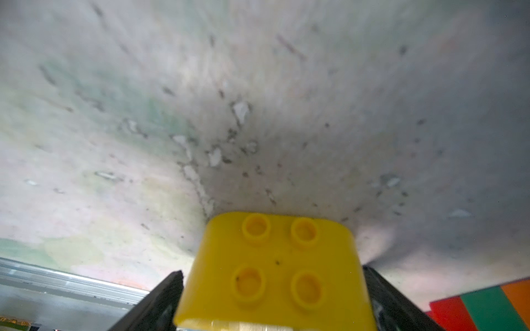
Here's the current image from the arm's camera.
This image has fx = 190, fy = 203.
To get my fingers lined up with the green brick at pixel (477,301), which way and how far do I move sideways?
0.113 m right
